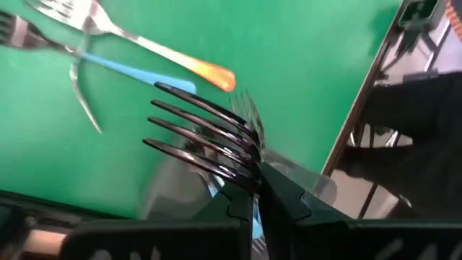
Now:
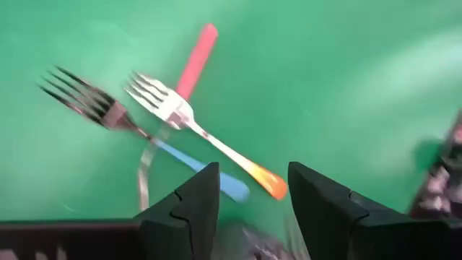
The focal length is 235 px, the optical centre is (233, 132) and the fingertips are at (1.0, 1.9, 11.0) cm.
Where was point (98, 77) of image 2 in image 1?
out of view
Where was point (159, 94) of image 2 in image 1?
[66, 2]
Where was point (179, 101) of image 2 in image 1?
[89, 4]
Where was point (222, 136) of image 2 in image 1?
[153, 37]
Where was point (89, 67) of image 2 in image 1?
out of view
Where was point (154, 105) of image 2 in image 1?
[65, 14]
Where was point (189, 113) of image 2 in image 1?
[104, 15]
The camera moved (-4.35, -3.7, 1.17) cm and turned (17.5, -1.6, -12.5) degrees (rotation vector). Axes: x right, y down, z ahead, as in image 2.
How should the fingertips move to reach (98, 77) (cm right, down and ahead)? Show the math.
Match in image 1: out of view, so can't triangulate
Depth ≈ 20.1 cm
Right of the camera = (x - centre x) · depth / focal length = (98 - 233) · 20.1 / 235 = -11.5 cm
Down from the camera = (y - centre y) · depth / focal length = (77 - 132) · 20.1 / 235 = -4.7 cm
Offset = (right, down, depth) - fingertips = (-11.5, -4.7, 20.1) - (1.0, 1.9, 11.0) = (-12.5, -6.6, 9.1) cm
Between the fingers? no
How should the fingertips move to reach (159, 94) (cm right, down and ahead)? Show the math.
Match in image 1: (66, 2)
Lens distortion: small
With the camera's turn undone = (66, 2) rotated by (-17.5, 1.6, 12.5) degrees = (116, 59)
Disparity in x = 116 - 159 = -43 px
Pixels from centre = 116 - 233 = -117 px
Depth = (focal length · move right - pixels from centre · move ahead) / disparity = (235 · (-4.35) - (-117) · 1.17) / (-43) = (-1022.25 - (-136.89)) / (-43) = -885.36 / (-43) = 20.6 cm
Right of the camera = (x - centre x) · depth / focal length = (159 - 233) · 20.6 / 235 = -6.5 cm
Down from the camera = (y - centre y) · depth / focal length = (94 - 132) · 20.6 / 235 = -3.3 cm
Offset = (right, down, depth) - fingertips = (-6.5, -3.3, 20.6) - (1.0, 1.9, 11.0) = (-7.5, -5.2, 9.6) cm
Between the fingers? no
